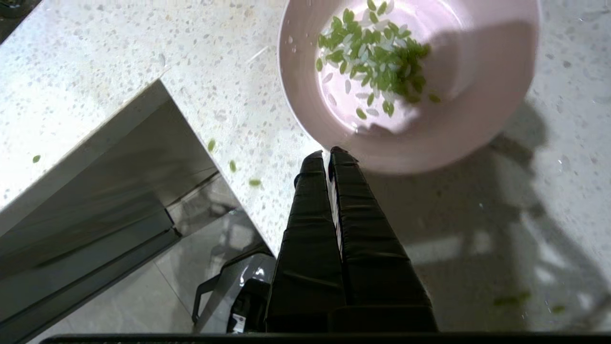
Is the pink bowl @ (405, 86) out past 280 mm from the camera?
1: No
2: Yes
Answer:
1
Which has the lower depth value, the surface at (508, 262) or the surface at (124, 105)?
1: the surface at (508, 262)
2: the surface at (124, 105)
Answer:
1
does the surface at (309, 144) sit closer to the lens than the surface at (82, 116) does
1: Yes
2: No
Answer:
1
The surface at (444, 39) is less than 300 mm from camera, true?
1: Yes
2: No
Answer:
1
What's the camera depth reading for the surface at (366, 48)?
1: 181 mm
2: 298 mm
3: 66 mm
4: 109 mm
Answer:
1
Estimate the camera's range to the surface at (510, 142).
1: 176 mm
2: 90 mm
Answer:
1
